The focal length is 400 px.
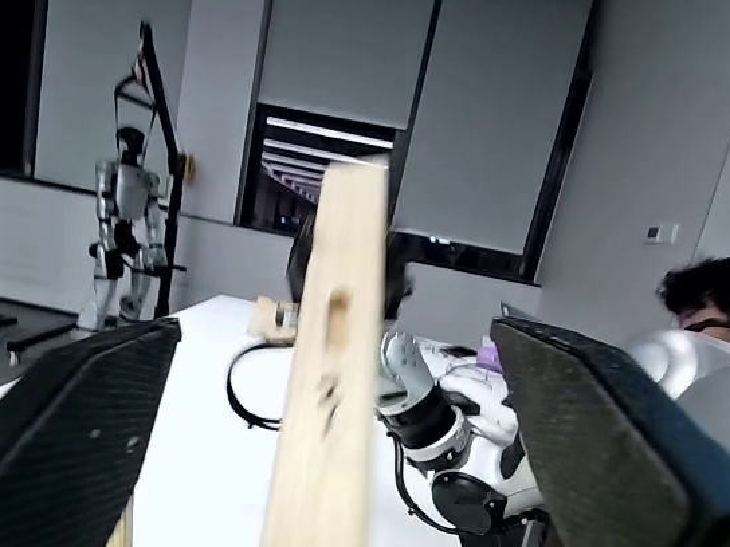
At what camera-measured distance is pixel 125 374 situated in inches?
2.78

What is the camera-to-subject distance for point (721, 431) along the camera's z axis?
206mm

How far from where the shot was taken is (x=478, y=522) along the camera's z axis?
1.162ft

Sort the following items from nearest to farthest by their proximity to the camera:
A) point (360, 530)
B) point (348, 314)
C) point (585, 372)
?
point (585, 372) → point (360, 530) → point (348, 314)

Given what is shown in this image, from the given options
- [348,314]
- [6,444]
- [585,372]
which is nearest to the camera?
[6,444]

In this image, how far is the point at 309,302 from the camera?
0.174 metres

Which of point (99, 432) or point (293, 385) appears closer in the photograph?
point (99, 432)

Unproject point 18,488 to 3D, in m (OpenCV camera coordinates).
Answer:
(-0.044, 0.027, 0.047)

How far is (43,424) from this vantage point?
5.2 cm

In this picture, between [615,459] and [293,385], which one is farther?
[293,385]

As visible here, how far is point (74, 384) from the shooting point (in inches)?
2.31

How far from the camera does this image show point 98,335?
7.2cm

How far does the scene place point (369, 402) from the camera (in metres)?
0.148

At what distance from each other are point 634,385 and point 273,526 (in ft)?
0.369

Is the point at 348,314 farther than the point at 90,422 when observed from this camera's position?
Yes

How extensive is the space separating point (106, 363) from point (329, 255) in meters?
0.129

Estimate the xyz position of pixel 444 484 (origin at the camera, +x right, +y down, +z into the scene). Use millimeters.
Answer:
(73, 195, 369)

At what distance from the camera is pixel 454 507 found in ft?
1.195

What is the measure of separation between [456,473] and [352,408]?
11.20 inches

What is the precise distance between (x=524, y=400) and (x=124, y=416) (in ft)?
0.258

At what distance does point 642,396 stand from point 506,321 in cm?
3.5

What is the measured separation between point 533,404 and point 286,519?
9.0 cm

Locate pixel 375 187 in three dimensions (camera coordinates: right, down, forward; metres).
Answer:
(0.005, -0.046, 0.219)
